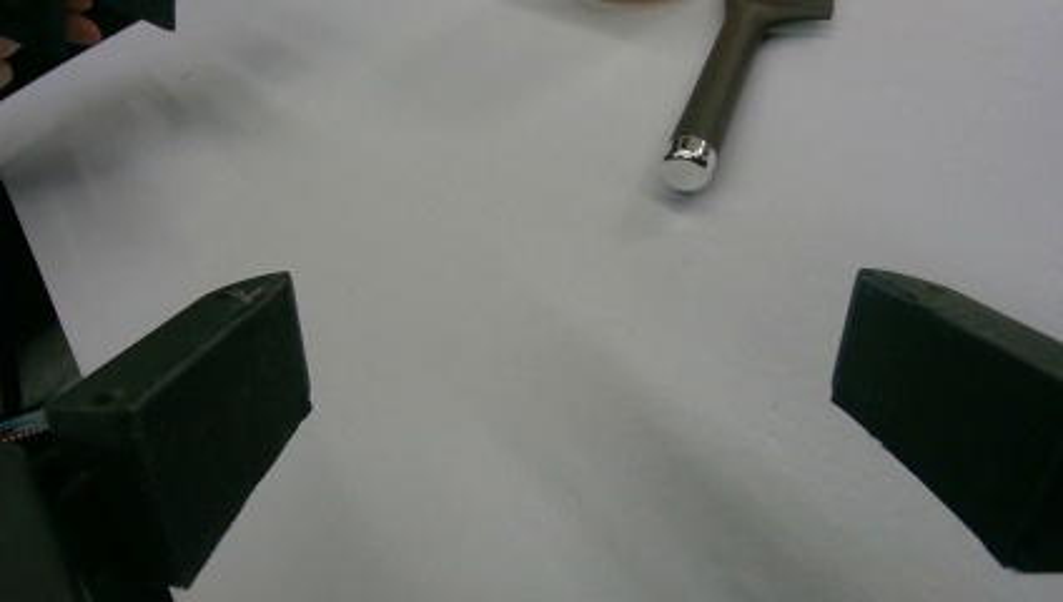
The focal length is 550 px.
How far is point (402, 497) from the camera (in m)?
0.16
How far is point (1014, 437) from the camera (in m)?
0.06
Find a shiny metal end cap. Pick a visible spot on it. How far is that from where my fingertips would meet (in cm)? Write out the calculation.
Where the fingertips would meet: at (573, 332), depth ≈ 11.2 cm
Shiny metal end cap: at (688, 166), depth ≈ 19.3 cm
Ahead = object depth - fingertip depth = 19.3 - 11.2 = 8.1 cm
Right of the fingertips ≈ 4.7 cm
Down from the fingertips ≈ -5.4 cm
Straight-line distance = √(ahead² + right² + down²) = √(8.1² + 4.7² + (-5.4)²) = 10.8 cm
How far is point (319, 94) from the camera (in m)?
0.32
